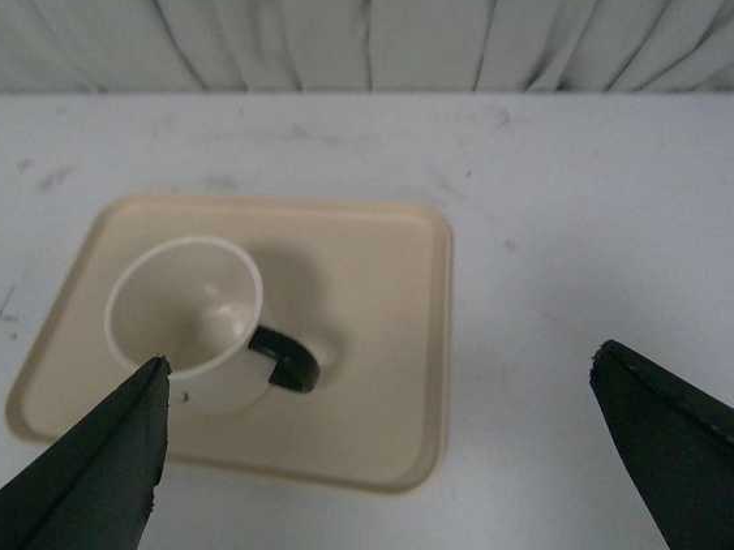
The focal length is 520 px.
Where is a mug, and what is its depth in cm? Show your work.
Position in the image: (184, 305)
Edges: (149, 252), (244, 406)
Apparent size = sqrt((244 - 149)^2 + (406 - 252)^2) = 181 px
Real size: about 11.7 cm
Distance = focal length * real size / apparent size = 520 * 11.7 / 181 = 33.6 cm
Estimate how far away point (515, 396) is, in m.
0.339
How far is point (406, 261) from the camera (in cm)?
40.7
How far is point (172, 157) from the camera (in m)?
0.515
